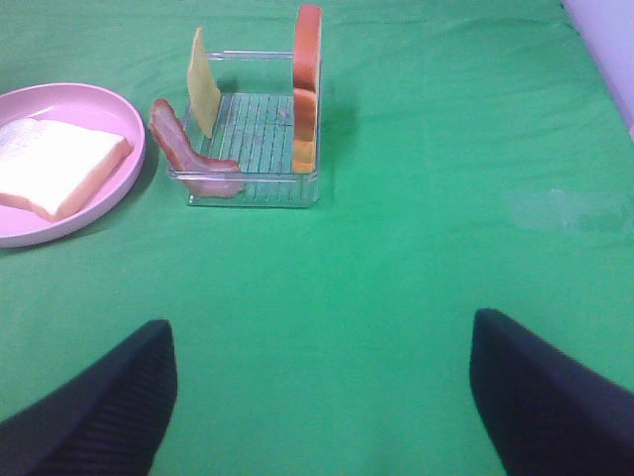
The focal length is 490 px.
Operator: How far is pixel [43, 313] from me, looking through this camera? Roughly is fine.
Robot: 0.40 metres.
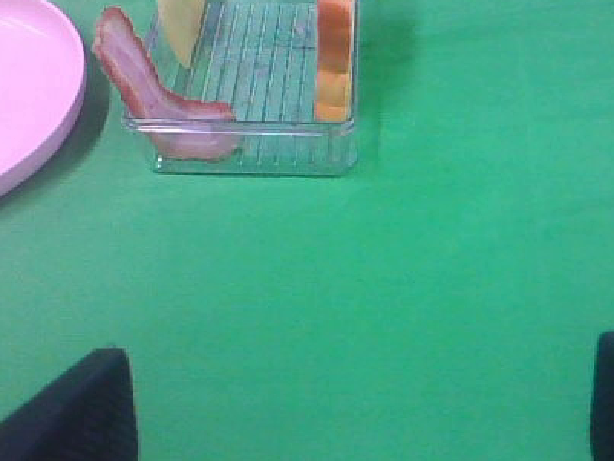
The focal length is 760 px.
Operator: How far is pixel [334, 198] from me, looking through this camera? Roughly is fine.
Robot: 0.46 metres.
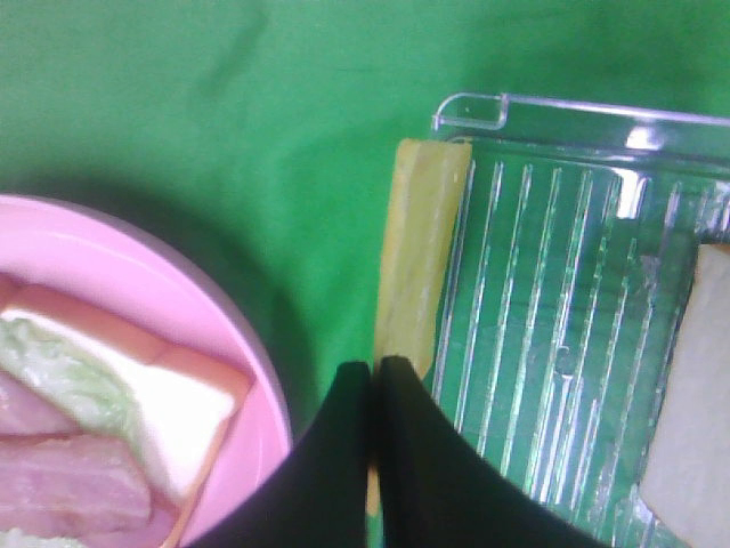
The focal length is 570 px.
Operator: How far is pixel [623, 325] from me, looking through this camera? Roughly is fine.
Robot: 0.23 metres.
